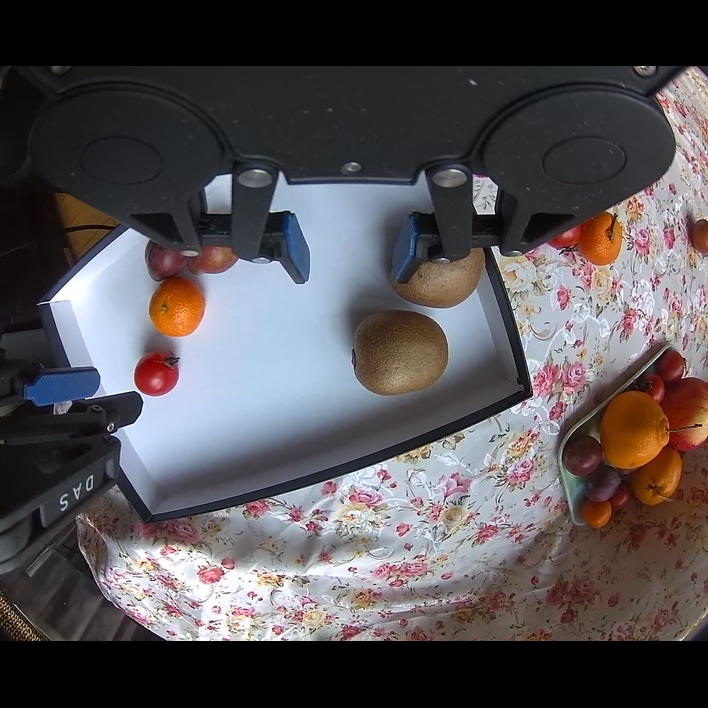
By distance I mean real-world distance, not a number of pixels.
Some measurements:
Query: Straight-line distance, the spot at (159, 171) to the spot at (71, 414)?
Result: 11 cm
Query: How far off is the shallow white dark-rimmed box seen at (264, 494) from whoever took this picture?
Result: 20 cm
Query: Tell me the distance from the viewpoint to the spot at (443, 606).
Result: 28 cm
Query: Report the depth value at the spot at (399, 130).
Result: 5 cm
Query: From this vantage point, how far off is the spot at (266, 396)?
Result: 23 cm
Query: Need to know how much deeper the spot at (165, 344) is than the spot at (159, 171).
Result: 17 cm
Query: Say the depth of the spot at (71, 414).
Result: 10 cm
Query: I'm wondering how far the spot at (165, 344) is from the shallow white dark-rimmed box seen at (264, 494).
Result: 13 cm
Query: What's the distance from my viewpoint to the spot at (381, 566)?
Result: 26 cm
